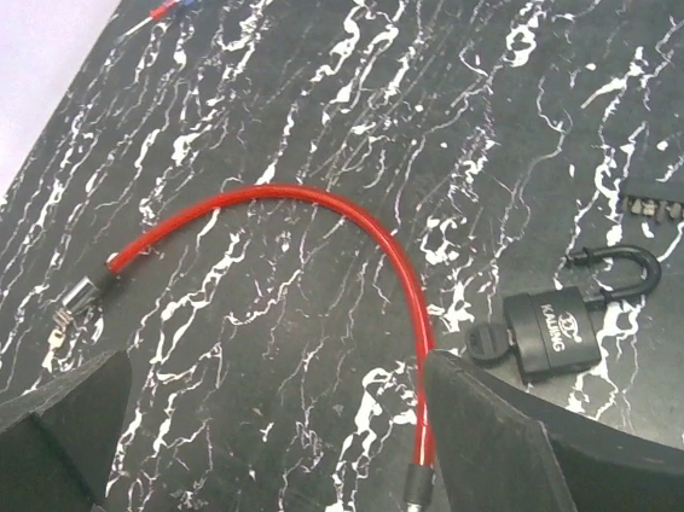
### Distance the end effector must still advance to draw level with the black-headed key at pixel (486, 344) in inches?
4.8 in

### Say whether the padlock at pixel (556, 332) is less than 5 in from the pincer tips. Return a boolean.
false

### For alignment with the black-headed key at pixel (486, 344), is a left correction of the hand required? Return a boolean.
false

